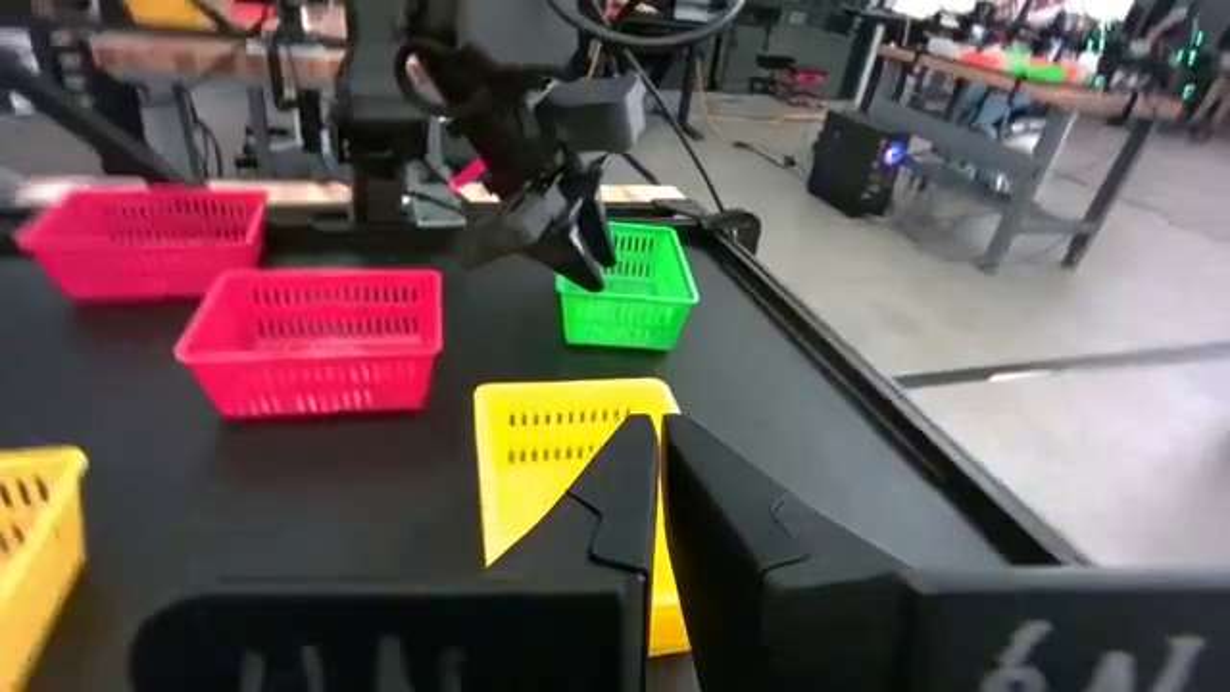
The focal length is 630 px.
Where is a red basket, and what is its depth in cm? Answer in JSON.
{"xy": [289, 371], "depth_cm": 38.1}
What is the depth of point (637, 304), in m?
0.492
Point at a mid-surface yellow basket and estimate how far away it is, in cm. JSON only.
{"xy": [41, 471], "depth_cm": 28.7}
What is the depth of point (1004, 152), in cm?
286.9
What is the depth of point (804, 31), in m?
4.658
